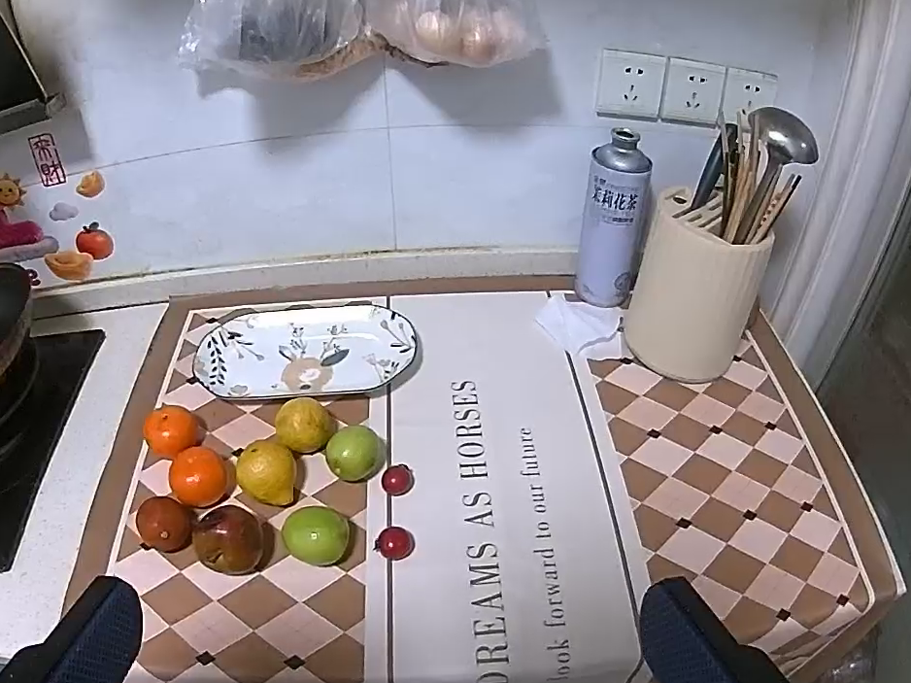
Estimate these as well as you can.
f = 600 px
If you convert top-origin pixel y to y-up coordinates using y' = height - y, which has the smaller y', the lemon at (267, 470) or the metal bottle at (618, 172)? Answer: the lemon
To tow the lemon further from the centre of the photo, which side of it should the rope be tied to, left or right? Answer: left
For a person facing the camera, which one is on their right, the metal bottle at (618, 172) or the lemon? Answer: the lemon
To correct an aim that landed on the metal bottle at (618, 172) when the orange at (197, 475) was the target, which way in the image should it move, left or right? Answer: left
